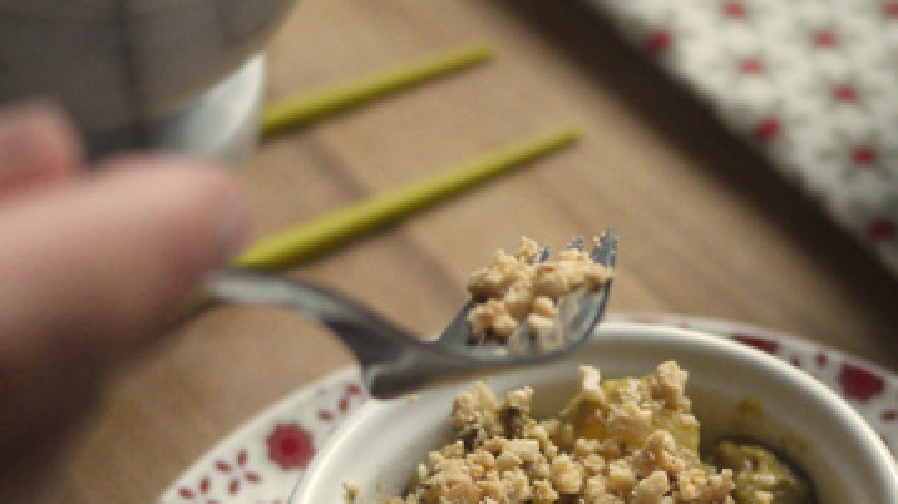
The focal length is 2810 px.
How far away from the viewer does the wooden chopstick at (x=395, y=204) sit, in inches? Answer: 24.0 in
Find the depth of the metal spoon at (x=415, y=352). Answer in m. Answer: 0.448 m
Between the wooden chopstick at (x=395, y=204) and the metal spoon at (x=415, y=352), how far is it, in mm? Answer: 165 mm
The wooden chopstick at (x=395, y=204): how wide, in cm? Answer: 0.6 cm
